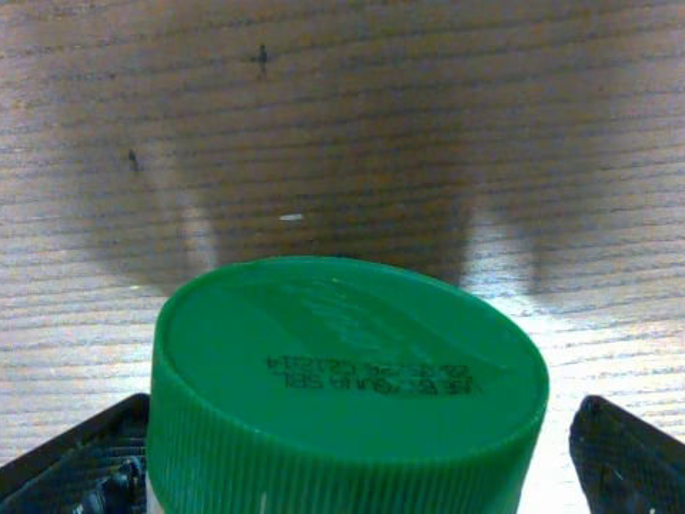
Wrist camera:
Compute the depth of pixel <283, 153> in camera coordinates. 0.10m
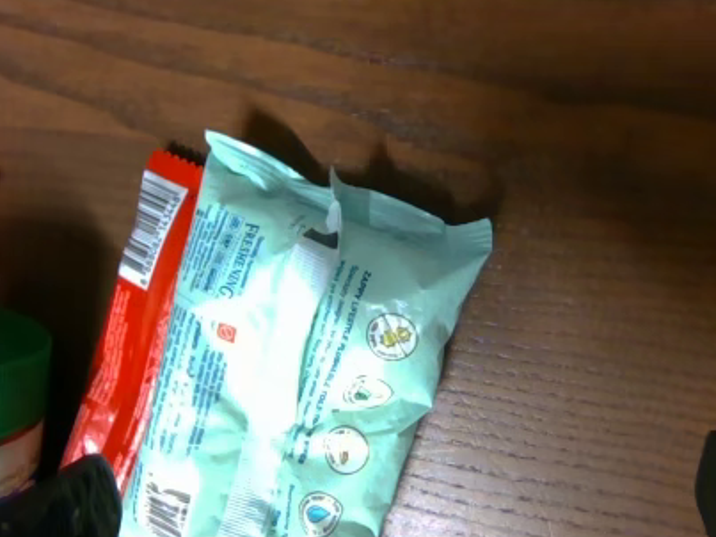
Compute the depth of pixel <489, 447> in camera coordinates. 0.16m
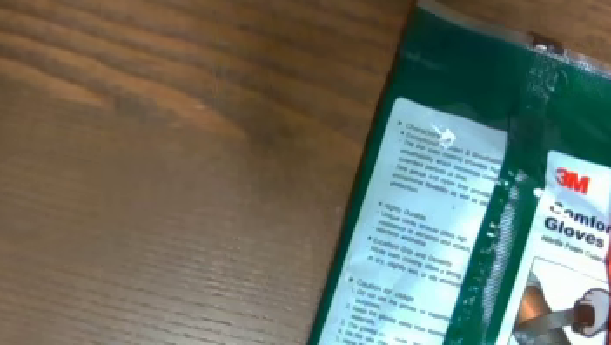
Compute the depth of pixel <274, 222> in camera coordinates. 0.25m
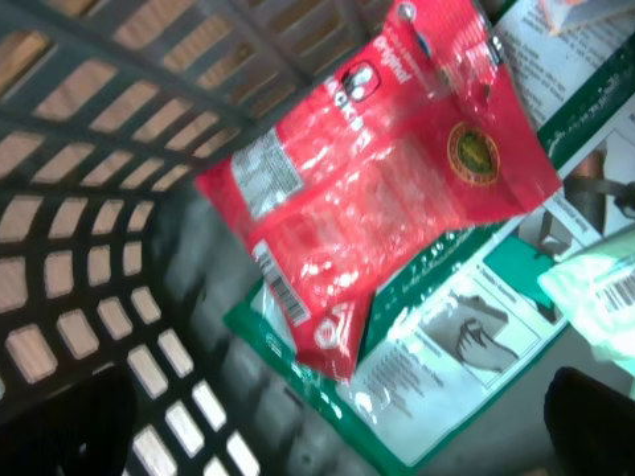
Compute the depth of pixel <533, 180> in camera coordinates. 0.19m
